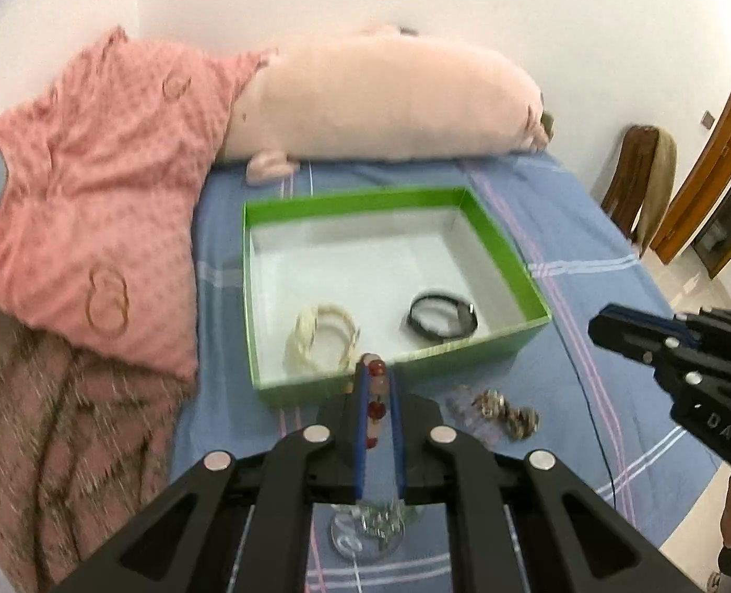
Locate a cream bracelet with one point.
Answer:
(325, 335)

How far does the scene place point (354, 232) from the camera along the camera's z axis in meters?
0.393

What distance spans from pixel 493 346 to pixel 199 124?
458mm

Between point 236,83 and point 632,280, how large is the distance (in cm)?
75.2

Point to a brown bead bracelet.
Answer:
(507, 413)

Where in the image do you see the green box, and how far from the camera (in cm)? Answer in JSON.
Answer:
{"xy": [481, 346], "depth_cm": 26.7}

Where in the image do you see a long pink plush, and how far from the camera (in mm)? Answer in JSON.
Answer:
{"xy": [377, 111], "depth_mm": 435}

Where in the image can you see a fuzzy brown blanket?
(63, 455)

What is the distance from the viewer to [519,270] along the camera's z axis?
314 millimetres

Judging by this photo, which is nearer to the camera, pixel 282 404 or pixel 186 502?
pixel 186 502

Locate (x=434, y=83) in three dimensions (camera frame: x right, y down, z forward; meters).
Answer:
(0.110, -0.346, 0.431)

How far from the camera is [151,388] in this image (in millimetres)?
233

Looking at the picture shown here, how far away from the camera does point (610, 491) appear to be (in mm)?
231

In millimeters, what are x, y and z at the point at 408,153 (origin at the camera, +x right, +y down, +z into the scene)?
(71, -241, 501)

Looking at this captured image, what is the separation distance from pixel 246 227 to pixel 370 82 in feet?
1.018

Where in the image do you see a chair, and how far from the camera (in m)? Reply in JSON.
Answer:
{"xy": [643, 189], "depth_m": 0.900}

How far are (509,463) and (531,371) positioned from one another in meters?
0.295

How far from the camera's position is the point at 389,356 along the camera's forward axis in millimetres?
317

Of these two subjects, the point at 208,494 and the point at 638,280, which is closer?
the point at 208,494

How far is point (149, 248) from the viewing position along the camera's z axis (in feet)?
0.842

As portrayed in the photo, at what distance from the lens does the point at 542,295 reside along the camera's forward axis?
389 millimetres

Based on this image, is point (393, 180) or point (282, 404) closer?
point (282, 404)

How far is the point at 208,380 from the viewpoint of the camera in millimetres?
277
